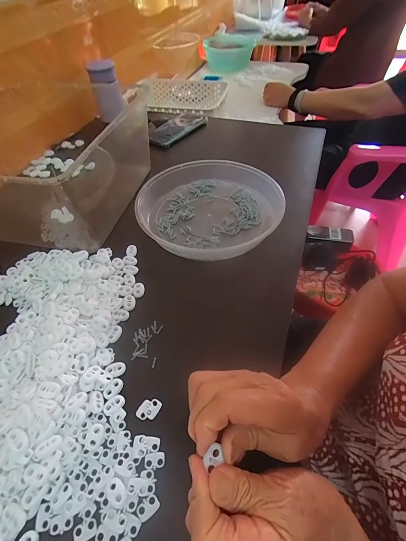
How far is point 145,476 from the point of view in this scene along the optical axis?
9.88 inches

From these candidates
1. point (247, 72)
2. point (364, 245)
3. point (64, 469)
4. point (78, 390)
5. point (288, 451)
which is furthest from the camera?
point (364, 245)

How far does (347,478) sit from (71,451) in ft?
0.93

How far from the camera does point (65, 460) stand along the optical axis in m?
0.26

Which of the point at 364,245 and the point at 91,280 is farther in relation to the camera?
the point at 364,245

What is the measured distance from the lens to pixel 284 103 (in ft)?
3.30

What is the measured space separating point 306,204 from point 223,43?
153.6 cm

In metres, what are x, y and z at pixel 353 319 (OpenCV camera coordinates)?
(0.168, 0.054, 0.310)

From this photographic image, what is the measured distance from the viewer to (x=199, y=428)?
0.655 ft

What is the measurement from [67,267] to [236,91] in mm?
1118

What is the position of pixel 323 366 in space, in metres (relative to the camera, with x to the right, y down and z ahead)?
(0.116, 0.092, 0.269)

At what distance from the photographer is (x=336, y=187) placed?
0.98 metres

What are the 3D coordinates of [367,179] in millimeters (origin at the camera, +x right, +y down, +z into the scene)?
(540, -300, 916)

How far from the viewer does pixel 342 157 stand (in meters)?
0.98

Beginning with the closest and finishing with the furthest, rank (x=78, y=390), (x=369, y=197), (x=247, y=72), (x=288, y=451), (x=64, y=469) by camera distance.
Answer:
(x=288, y=451) < (x=64, y=469) < (x=78, y=390) < (x=369, y=197) < (x=247, y=72)

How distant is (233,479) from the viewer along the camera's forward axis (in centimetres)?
18.9

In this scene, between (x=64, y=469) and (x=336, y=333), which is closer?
(x=64, y=469)

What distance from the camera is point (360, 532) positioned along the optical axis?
202 mm

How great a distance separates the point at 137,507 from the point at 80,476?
0.06 m

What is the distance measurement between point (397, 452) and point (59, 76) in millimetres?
860

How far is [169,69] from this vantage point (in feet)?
4.71

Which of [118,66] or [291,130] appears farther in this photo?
[118,66]

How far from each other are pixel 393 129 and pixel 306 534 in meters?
1.29
